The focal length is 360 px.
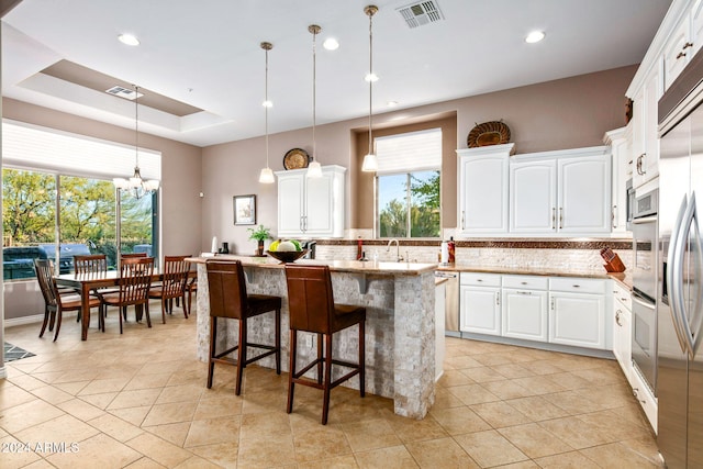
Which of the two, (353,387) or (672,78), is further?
(353,387)

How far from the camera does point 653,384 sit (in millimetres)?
2199

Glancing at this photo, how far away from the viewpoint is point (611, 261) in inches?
152

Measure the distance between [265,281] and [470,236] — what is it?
2.70 meters

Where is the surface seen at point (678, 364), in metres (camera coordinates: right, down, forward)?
(1.50, 0.60, 1.65)

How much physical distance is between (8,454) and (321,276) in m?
2.09

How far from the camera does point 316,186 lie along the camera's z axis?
18.6 ft

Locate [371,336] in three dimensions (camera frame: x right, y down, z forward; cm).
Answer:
(16, 82, 286)

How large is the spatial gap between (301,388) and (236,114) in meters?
4.34

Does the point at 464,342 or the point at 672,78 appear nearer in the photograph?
the point at 672,78

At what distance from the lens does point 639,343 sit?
2492 millimetres

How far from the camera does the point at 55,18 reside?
309 centimetres

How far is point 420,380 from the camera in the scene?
97.8 inches

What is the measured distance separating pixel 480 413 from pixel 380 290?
1125mm

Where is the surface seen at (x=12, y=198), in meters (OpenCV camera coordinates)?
(-4.77, -0.51, 5.04)

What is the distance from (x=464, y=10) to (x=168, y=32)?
266 centimetres

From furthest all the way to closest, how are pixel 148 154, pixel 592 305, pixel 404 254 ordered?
pixel 148 154
pixel 404 254
pixel 592 305

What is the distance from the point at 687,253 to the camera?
150cm

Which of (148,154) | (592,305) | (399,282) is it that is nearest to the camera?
(399,282)

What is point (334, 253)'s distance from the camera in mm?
5902

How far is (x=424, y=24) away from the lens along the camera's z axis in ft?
10.5

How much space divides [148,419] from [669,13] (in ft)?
13.6

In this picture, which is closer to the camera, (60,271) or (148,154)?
(60,271)
